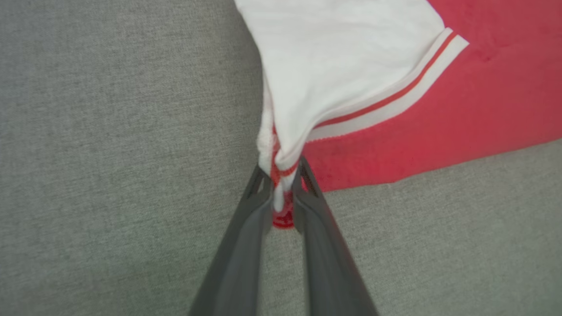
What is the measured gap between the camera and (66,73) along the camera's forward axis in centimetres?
11.6

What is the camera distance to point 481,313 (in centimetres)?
16.4

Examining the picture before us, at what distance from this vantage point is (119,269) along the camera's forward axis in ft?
0.373

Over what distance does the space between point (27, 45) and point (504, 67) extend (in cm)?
29.5

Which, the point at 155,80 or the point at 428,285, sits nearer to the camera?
the point at 155,80

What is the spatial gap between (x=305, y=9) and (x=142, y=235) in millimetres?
148

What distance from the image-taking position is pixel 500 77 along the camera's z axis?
15.9 cm

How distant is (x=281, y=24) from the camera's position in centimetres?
12.2

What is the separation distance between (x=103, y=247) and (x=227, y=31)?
133 millimetres

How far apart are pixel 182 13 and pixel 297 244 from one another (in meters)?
0.148

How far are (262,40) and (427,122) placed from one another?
11.0cm

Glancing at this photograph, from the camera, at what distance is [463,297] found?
159 mm

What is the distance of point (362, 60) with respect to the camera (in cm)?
12.9

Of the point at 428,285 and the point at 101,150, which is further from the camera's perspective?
the point at 428,285

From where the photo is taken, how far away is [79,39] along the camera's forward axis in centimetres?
11.9

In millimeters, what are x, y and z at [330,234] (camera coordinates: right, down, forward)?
(14, 22, 69)

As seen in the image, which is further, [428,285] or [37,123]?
[428,285]

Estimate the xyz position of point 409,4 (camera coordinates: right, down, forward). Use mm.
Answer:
(81, -97, 145)

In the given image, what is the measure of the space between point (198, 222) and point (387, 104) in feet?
0.398

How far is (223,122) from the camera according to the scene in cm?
12.9

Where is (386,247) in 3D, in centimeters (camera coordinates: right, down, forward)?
(6.3, 5.3, 14.6)
